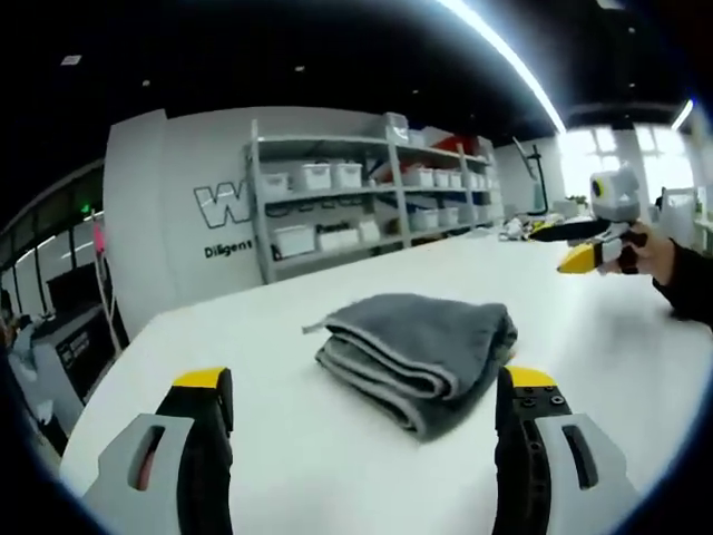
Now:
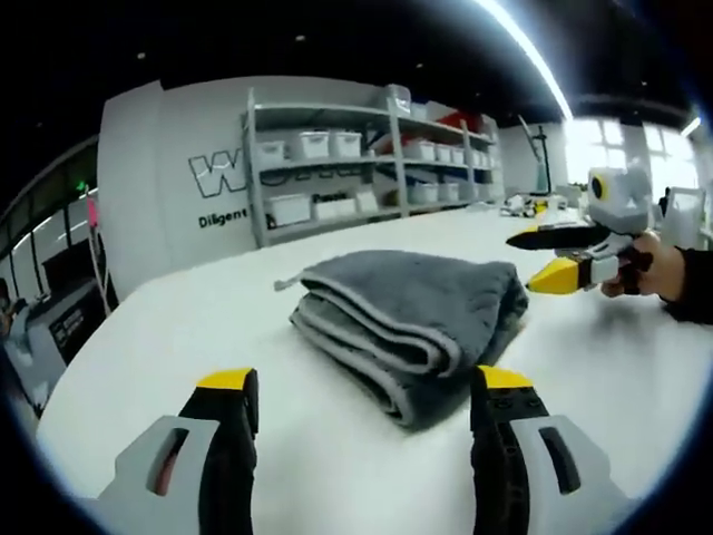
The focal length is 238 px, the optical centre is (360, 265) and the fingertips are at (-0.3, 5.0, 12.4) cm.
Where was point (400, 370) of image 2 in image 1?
[414, 397]
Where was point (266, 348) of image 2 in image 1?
[298, 385]
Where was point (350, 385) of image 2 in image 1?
[373, 410]
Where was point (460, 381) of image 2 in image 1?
[460, 402]
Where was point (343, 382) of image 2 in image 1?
[368, 409]
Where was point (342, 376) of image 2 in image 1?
[367, 403]
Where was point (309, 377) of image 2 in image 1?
[340, 407]
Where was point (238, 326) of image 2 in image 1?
[267, 365]
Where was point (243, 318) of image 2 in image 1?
[270, 357]
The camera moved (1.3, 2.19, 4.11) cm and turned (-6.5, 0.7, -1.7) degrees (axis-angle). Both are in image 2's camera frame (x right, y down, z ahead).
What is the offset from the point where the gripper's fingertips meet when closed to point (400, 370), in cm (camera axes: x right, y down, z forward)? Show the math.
Same point in image 1: (414, 397)
Lens distortion: too large to triangulate
Depth by eye ≈ 13.7 cm
Right of the camera ≈ 2.5 cm
Down from the camera ≈ 6.5 cm
From the fingertips = (right, down, depth) − fingertips = (2.5, 6.5, 13.7) − (-0.3, 5.0, 12.4) = (2.8, 1.5, 1.3) cm
If I closed now, would that point be between the fingertips? maybe
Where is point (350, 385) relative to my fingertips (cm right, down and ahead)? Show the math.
Same point in image 1: (373, 410)
Lens distortion: too large to triangulate
Depth by eye ≈ 15.9 cm
Right of the camera ≈ -0.7 cm
Down from the camera ≈ 8.7 cm
From the fingertips = (right, down, depth) − fingertips = (-0.7, 8.7, 15.9) − (-0.3, 5.0, 12.4) = (-0.4, 3.7, 3.5) cm
If I closed now, would that point be between the fingertips? no
